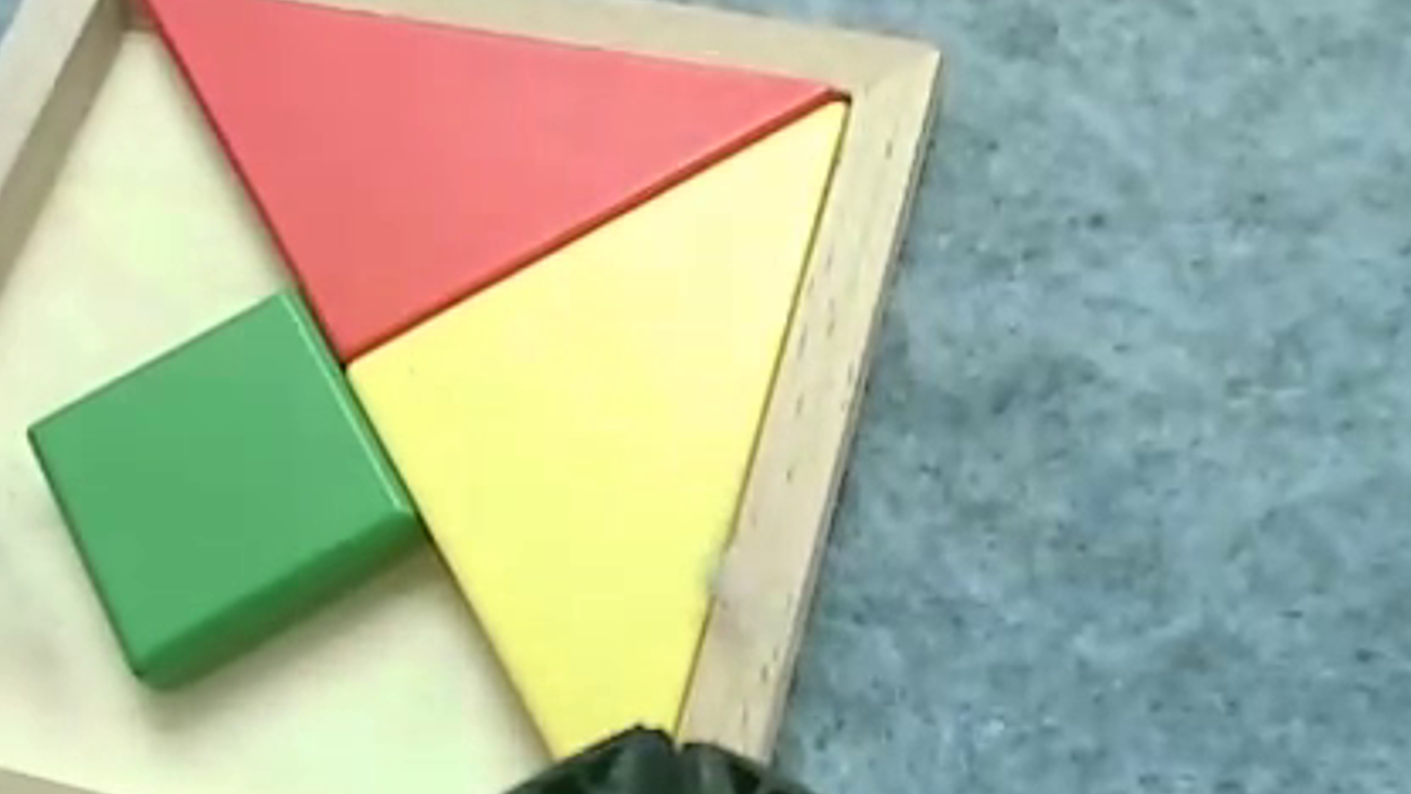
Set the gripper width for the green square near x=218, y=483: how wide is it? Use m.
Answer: Something like 0.03 m.
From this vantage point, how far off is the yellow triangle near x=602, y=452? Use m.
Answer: I'd say 0.17 m.
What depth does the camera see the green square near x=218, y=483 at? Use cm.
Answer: Around 17 cm.
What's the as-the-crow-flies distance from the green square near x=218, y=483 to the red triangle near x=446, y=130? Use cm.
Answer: 5 cm
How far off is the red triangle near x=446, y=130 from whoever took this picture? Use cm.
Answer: 19 cm or so.
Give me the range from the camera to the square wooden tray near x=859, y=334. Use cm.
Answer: Looks like 17 cm.
